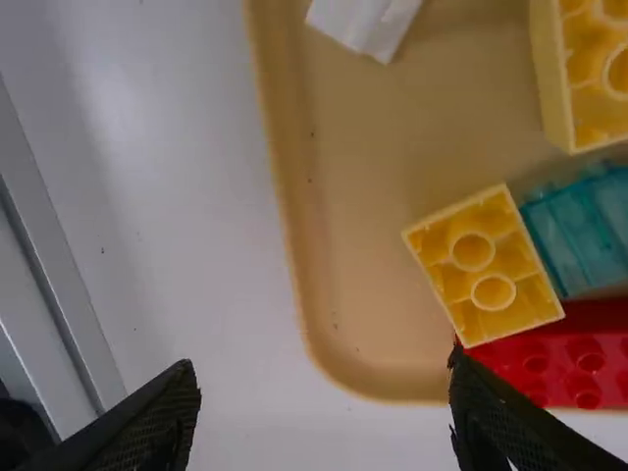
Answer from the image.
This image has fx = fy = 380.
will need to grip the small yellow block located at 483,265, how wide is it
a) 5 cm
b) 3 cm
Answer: b
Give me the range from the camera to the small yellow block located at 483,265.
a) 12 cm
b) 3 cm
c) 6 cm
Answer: a
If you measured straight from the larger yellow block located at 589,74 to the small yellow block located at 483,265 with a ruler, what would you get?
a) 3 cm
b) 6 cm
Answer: b
